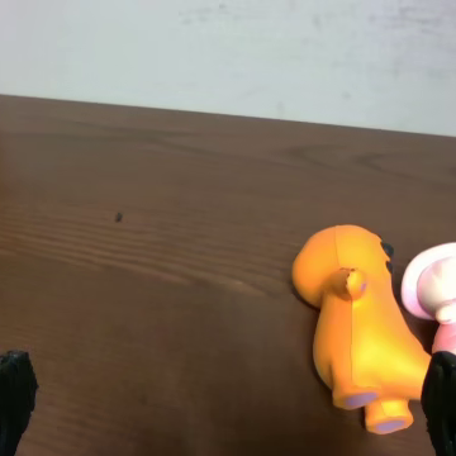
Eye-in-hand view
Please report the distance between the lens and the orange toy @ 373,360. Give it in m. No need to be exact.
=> 0.22 metres
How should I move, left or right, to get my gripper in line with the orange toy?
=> right
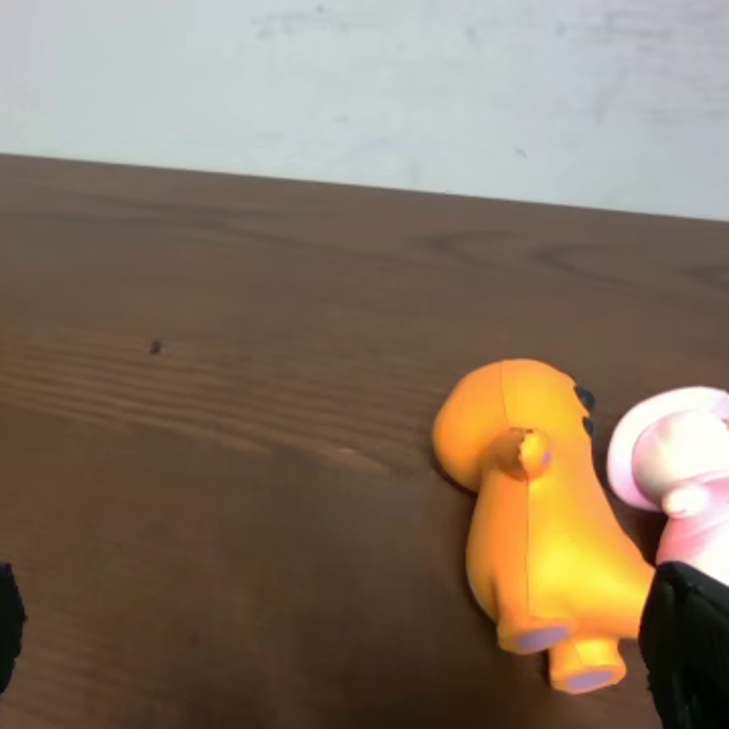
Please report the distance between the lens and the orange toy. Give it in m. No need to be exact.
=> 0.22 metres
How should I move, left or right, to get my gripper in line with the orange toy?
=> right
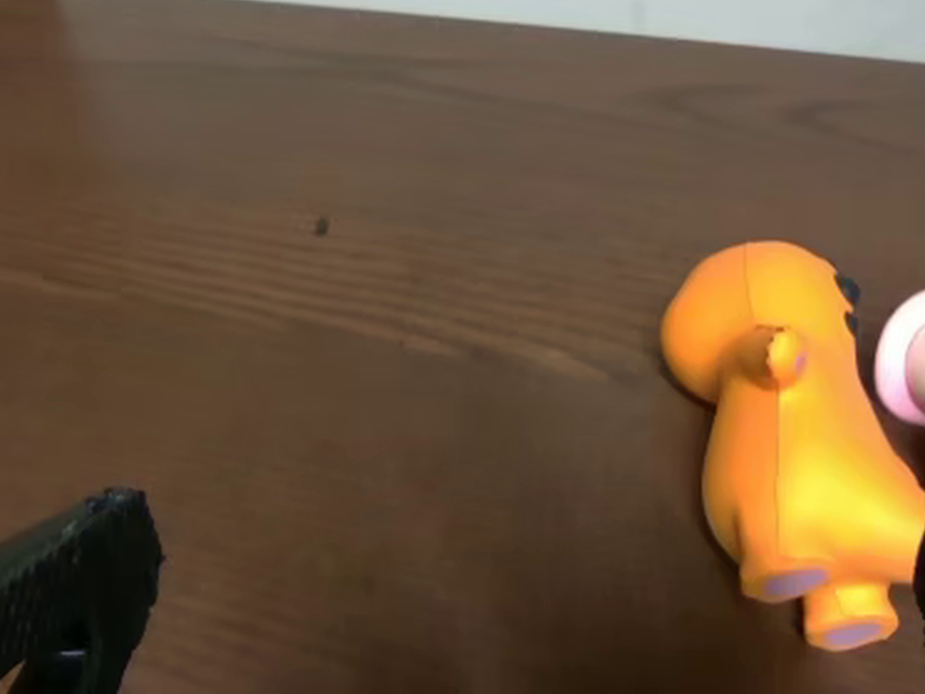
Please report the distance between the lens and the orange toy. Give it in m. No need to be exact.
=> 0.22 metres
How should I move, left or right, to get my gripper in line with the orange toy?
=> right
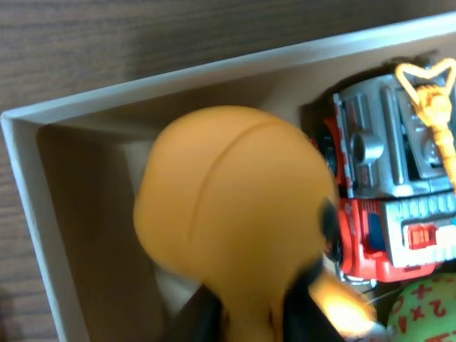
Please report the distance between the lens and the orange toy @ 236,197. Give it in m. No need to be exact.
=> 0.08 metres
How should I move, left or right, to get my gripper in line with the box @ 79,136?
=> left
